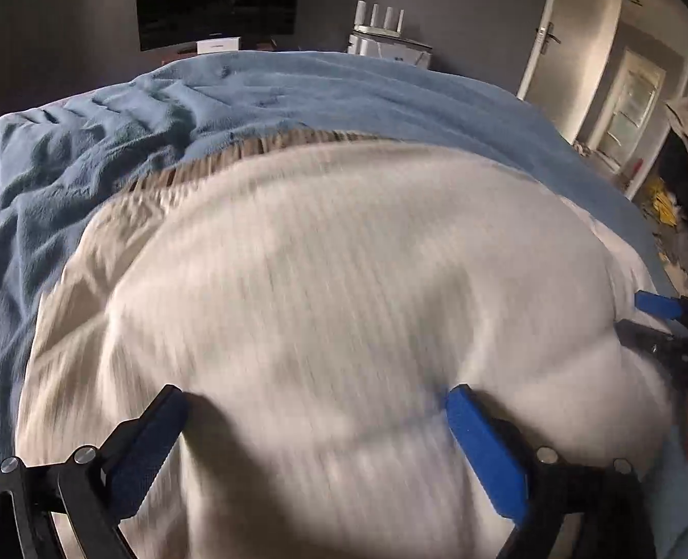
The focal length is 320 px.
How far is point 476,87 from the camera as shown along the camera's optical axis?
0.617 metres

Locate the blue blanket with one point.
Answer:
[36, 197]

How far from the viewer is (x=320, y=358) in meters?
0.103

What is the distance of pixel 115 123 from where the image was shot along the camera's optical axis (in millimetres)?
326

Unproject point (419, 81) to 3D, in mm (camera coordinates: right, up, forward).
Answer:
(161, 400, 536)

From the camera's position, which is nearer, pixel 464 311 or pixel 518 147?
pixel 464 311

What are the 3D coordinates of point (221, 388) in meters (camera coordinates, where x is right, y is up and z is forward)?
(-0.042, -0.037, 0.099)

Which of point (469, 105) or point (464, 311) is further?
point (469, 105)

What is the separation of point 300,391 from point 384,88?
54.4 cm

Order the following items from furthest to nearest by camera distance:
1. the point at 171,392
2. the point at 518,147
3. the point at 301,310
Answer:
the point at 518,147 → the point at 301,310 → the point at 171,392

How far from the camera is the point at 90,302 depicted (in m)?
0.121

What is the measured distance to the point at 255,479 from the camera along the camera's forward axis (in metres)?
0.085

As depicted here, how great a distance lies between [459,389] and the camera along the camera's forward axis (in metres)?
0.097

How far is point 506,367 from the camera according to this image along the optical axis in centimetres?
10.7

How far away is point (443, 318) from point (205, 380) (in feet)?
0.297

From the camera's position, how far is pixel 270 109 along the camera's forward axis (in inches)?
15.98

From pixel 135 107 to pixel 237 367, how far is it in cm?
50.5

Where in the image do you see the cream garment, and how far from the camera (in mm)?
(344, 299), 114 mm

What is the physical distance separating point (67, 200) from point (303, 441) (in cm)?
34.5
